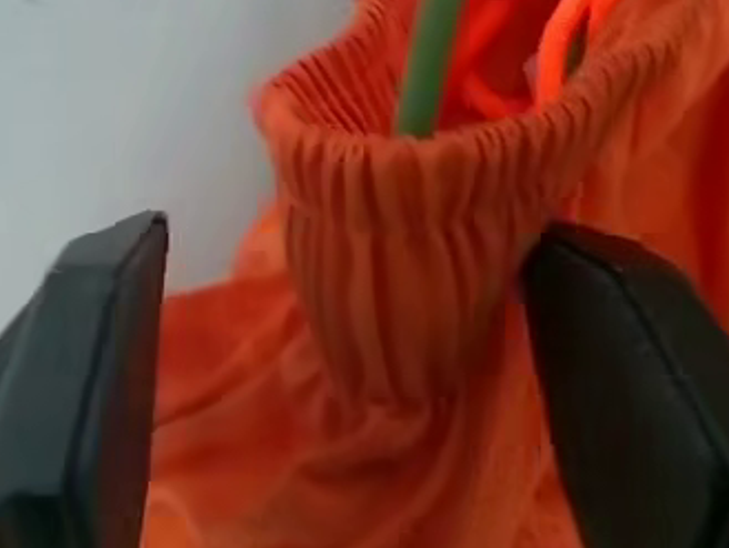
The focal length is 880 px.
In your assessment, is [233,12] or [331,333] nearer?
[331,333]

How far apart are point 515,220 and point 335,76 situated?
0.026 metres

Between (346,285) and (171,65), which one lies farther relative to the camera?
(171,65)

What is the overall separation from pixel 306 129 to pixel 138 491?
0.037 m

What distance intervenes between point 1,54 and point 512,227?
213 millimetres

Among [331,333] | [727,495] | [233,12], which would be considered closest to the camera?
[727,495]

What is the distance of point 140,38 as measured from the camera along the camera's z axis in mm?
233

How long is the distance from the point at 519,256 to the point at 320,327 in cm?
2.2

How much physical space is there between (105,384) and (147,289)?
0.059ft

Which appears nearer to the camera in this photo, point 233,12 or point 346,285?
point 346,285

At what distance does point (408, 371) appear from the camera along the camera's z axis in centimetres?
9.9

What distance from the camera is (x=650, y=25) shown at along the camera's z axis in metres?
0.092

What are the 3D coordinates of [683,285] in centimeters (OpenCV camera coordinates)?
(2.9, 0.1, 8.3)

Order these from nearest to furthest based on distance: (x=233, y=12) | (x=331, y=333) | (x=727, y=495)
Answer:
1. (x=727, y=495)
2. (x=331, y=333)
3. (x=233, y=12)

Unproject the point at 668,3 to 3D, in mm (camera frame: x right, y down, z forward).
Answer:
(32, -28, 93)

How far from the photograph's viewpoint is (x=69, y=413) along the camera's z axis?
6.6cm

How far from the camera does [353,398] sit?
0.103 metres

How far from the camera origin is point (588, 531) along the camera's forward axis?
0.087 meters

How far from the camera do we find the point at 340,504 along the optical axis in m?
0.108

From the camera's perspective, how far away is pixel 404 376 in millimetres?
99

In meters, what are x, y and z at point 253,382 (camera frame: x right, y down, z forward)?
(-0.015, 0.014, 0.115)

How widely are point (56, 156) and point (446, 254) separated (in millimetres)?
189

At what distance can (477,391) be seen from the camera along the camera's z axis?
0.103 m
